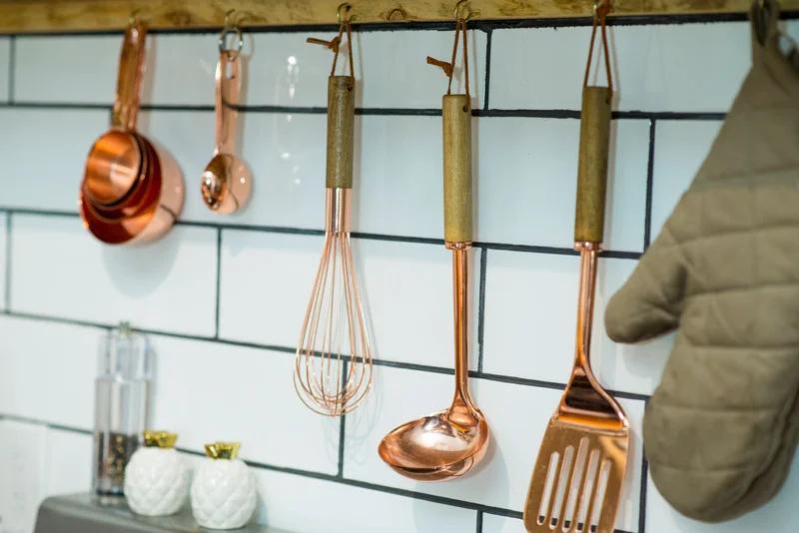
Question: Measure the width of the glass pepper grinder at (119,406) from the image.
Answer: 45 millimetres.

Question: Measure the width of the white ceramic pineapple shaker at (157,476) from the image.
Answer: 53 millimetres.

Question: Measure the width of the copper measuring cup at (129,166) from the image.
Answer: 77 millimetres.

